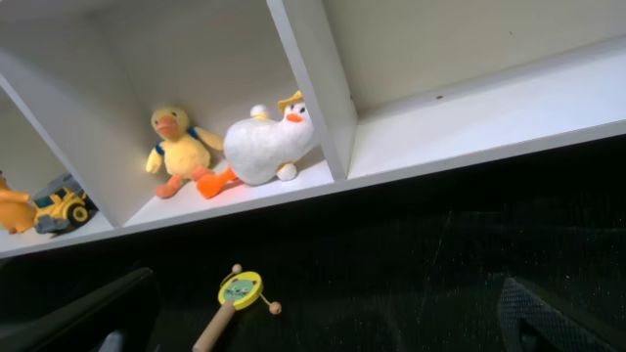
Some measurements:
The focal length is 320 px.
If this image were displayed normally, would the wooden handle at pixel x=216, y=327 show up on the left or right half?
left

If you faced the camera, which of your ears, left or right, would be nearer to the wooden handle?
right

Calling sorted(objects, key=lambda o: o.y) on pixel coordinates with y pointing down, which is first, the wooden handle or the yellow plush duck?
the yellow plush duck

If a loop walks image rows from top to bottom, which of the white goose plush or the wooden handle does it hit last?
the wooden handle

